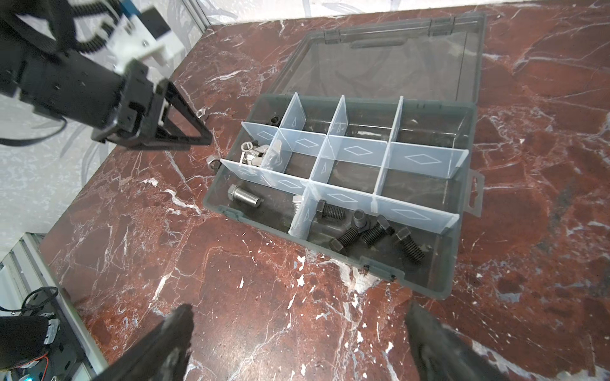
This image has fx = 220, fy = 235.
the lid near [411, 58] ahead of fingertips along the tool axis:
0.337 metres
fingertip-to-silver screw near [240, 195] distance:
0.250 metres
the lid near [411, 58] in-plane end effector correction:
Right by 0.190 metres, then up by 0.111 metres
